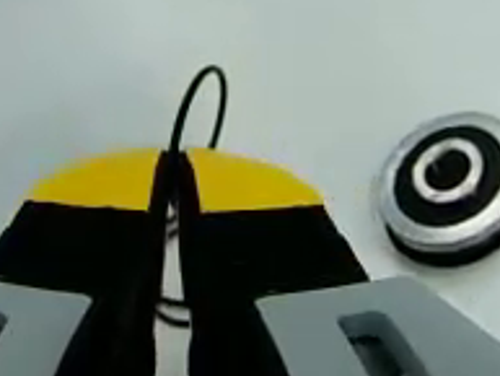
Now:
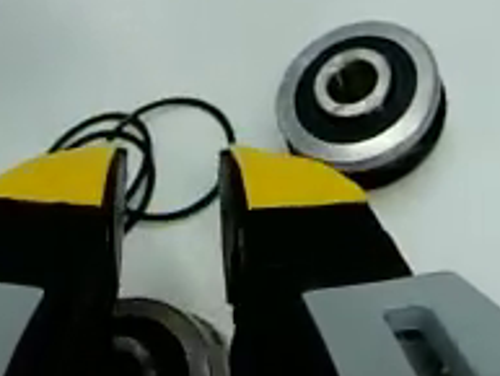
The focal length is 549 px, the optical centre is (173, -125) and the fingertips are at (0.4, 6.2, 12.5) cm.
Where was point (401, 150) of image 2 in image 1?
[490, 231]
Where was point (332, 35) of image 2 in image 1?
[429, 126]
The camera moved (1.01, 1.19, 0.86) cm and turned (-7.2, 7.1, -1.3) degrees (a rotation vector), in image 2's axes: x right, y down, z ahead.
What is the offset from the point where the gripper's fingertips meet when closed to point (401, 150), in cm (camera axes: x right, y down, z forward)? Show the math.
Same point in image 1: (490, 231)
Lens distortion: too large to triangulate
Estimated depth ≈ 10.4 cm
Right of the camera ≈ 5.1 cm
Down from the camera ≈ 6.1 cm
Offset = (right, down, depth) − fingertips = (5.1, 6.1, 10.4) − (0.4, 6.2, 12.5) = (4.7, -0.1, -2.1) cm
Between the fingers? maybe
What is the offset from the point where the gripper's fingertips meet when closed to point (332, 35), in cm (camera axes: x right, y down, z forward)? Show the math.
Same point in image 1: (429, 126)
Lens distortion: too large to triangulate
Estimated depth ≈ 13.9 cm
Right of the camera ≈ 4.3 cm
Down from the camera ≈ 4.3 cm
Offset = (right, down, depth) − fingertips = (4.3, 4.3, 13.9) − (0.4, 6.2, 12.5) = (3.9, -1.9, 1.4) cm
Between the fingers? no
